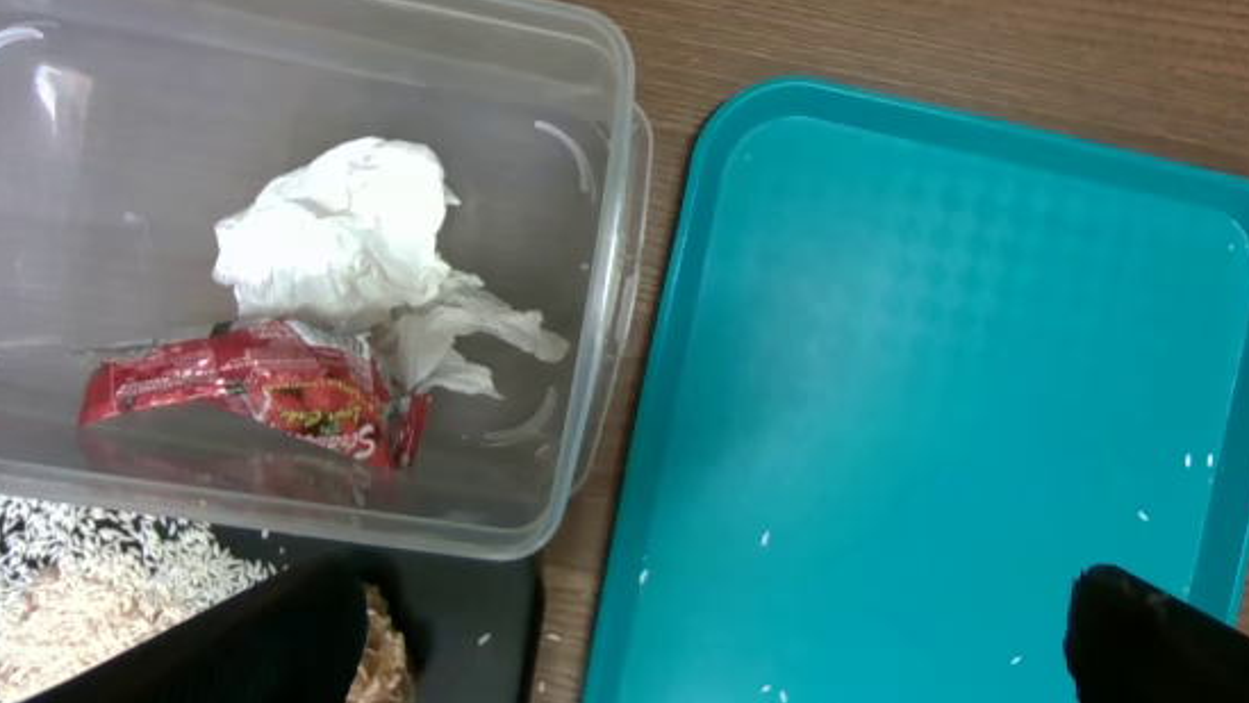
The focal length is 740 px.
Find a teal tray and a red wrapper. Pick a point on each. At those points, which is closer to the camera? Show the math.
Teal tray: pixel (981, 326), depth ≈ 35.8 cm
Red wrapper: pixel (290, 374), depth ≈ 28.6 cm
Depths: 28.6 < 35.8
Answer: red wrapper
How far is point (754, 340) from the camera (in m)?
0.350
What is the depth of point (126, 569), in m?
0.330
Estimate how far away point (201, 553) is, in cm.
33.2
